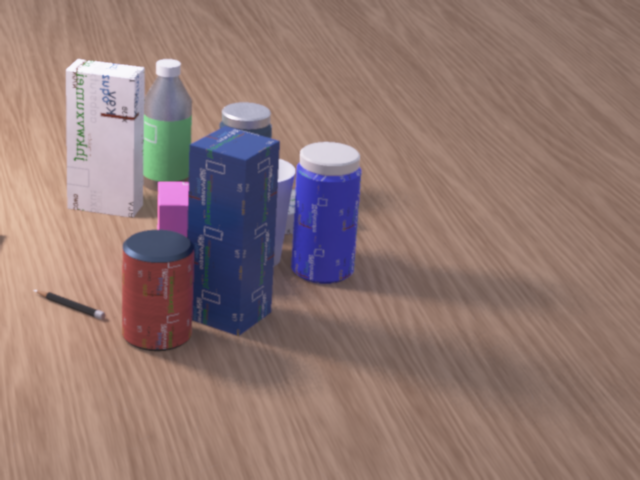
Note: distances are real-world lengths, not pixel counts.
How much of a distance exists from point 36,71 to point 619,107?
890 mm

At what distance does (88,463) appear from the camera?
146.5 centimetres

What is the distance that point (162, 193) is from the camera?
1.788 m

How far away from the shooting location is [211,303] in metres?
1.703

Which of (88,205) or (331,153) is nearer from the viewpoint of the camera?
(331,153)

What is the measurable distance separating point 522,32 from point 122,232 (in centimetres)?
106.7

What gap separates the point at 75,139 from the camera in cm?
192.8

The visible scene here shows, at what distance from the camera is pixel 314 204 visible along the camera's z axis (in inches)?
70.04

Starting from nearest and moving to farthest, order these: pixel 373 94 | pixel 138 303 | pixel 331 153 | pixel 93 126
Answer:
pixel 138 303 < pixel 331 153 < pixel 93 126 < pixel 373 94

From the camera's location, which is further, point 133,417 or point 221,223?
point 221,223

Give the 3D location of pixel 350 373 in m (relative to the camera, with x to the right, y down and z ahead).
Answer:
(0.032, 0.138, 1.643)

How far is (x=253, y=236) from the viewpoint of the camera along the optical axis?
5.477ft

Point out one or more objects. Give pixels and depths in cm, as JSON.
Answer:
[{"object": "pencil", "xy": [72, 304], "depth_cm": 173.0}]

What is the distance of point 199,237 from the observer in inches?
66.10

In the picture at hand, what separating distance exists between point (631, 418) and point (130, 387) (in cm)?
50.4

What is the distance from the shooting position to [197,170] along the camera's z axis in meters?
1.649

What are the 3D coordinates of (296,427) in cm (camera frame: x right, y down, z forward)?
(-2.3, 18.2, 154.3)

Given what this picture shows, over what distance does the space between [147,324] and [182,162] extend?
0.424 meters
